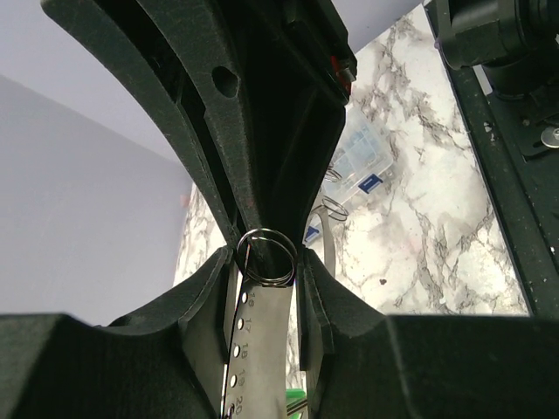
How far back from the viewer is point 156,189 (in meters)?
0.92

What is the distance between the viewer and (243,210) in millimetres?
126

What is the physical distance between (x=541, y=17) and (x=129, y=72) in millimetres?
333

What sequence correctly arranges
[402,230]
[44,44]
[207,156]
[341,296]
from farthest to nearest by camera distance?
[44,44] → [402,230] → [207,156] → [341,296]

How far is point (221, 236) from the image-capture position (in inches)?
29.67

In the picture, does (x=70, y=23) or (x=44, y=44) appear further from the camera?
(x=44, y=44)

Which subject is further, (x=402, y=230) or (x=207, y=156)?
(x=402, y=230)

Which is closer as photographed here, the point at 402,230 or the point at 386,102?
the point at 402,230

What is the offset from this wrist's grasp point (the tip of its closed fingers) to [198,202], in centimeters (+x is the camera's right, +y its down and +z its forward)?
(-21.8, -5.0, 77.1)

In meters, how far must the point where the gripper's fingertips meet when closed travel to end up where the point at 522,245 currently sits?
0.30

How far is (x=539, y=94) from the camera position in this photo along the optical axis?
35.7 cm

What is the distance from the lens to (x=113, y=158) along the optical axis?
85.5cm

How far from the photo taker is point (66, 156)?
0.77 m

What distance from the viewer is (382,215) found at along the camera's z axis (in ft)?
1.51

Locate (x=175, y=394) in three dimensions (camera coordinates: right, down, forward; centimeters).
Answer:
(-1.9, 3.3, 6.2)

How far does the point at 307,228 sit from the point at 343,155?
369mm

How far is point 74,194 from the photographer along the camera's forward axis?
75.6cm

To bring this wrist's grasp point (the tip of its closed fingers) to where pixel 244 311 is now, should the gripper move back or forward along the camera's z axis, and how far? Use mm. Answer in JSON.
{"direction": "back", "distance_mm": 18}

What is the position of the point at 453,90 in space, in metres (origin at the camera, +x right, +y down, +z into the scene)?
(0.230, -0.165, 0.455)

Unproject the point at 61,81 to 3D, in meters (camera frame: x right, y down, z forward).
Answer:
(-0.491, -0.294, 0.753)

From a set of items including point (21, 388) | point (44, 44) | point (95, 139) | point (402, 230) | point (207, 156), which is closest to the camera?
point (21, 388)

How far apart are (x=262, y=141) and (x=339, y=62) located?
5.2cm

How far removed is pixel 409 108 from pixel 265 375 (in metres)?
0.47

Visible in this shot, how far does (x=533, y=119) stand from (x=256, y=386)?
1.292 feet

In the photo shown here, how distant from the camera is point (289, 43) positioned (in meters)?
0.12

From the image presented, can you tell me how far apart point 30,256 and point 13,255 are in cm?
2.6

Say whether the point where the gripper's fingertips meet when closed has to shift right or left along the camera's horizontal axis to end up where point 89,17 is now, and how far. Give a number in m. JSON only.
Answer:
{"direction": "left", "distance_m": 0.050}
